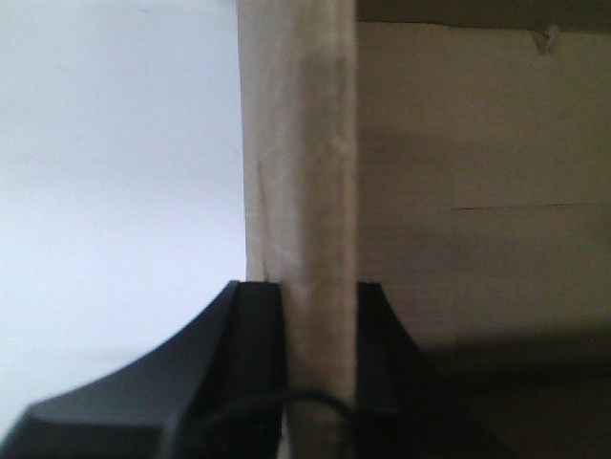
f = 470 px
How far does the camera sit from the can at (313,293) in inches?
Can not visible

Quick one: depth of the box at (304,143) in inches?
3.1

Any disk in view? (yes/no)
No

